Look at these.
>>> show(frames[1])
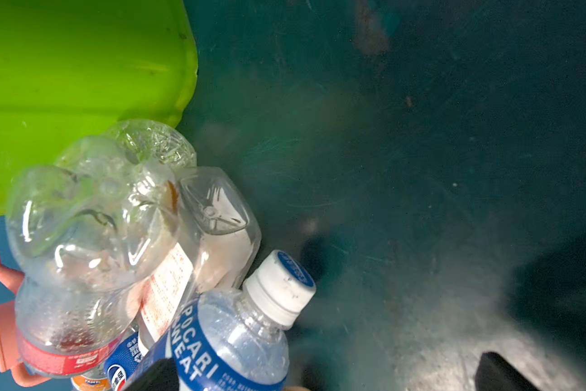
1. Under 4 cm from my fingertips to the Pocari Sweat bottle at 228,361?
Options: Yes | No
No
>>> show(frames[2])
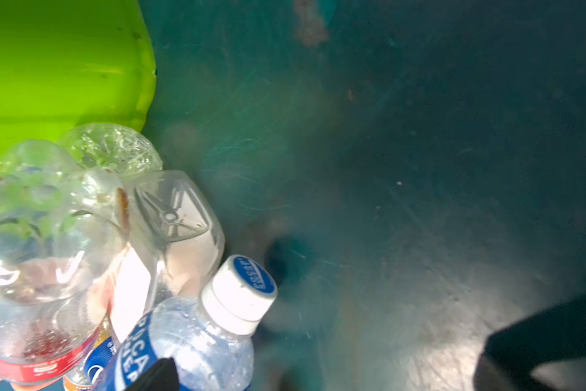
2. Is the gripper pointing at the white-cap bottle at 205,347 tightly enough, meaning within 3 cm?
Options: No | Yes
No
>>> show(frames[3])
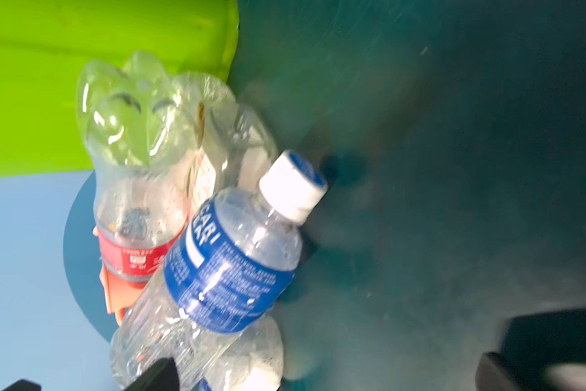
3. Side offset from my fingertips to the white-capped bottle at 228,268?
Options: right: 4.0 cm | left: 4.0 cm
left: 4.0 cm
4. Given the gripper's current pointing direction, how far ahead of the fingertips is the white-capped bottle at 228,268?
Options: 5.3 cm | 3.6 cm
5.3 cm
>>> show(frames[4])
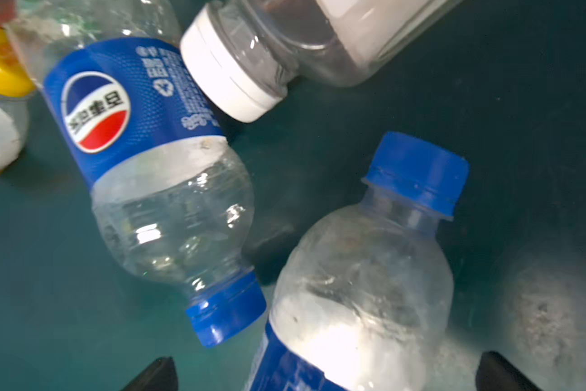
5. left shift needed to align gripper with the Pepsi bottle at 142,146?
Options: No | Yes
Yes
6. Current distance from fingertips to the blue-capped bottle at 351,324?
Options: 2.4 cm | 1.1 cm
2.4 cm
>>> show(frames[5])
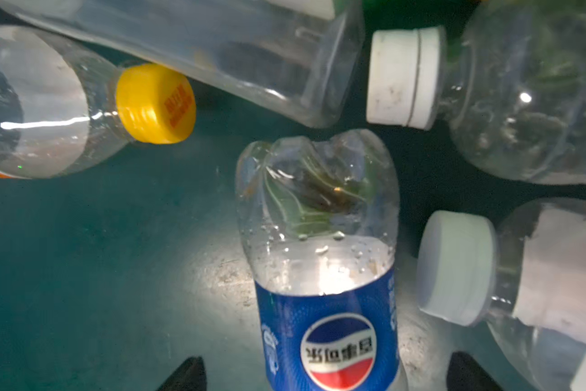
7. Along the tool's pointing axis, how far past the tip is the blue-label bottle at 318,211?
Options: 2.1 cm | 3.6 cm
2.1 cm
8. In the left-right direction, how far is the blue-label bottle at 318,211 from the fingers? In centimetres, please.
Right: 0.2 cm.
